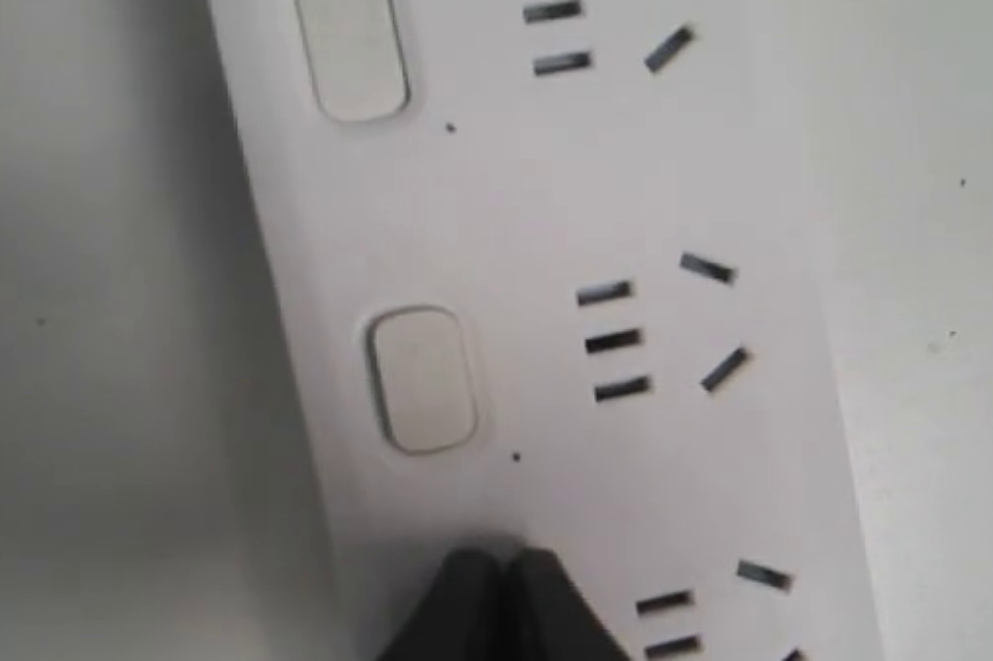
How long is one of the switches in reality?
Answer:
Probably 17 millimetres.
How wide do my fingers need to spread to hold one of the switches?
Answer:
12 millimetres
